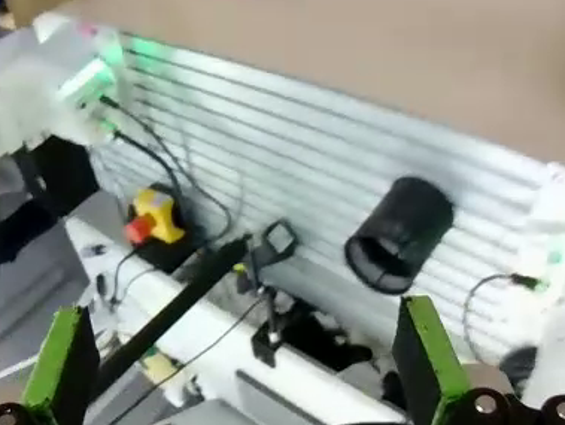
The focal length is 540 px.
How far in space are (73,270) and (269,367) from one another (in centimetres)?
299.0

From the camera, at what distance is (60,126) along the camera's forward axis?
767mm

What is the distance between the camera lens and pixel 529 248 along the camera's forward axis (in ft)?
1.671

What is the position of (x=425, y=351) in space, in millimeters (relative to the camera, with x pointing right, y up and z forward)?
(33, -31, 118)

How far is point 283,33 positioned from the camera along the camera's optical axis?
14.44 inches

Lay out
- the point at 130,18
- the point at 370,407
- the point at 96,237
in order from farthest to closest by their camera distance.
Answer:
the point at 96,237 → the point at 370,407 → the point at 130,18

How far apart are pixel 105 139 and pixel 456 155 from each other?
21.74 inches

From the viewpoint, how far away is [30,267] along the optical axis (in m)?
3.439

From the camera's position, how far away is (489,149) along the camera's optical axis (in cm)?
48.9

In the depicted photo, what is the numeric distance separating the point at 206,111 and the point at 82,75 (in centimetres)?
20.4

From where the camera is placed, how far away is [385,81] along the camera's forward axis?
0.342 m

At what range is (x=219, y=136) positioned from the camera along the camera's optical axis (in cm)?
74.0

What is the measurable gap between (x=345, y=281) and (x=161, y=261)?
35.2 cm

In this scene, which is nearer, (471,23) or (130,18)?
(471,23)

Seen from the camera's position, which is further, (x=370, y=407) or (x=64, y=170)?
(x=64, y=170)

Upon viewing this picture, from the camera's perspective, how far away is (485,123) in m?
0.316

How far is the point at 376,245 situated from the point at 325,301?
11.04 inches

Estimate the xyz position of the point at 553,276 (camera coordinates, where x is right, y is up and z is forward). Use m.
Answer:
(0.260, -0.063, 0.475)

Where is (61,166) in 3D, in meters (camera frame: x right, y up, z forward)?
(-0.925, 0.190, 2.152)

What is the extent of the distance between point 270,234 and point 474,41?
51.2 cm

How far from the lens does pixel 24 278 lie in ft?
11.182

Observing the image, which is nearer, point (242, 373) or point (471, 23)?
point (471, 23)

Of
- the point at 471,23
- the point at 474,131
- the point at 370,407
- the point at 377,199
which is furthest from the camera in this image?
the point at 370,407
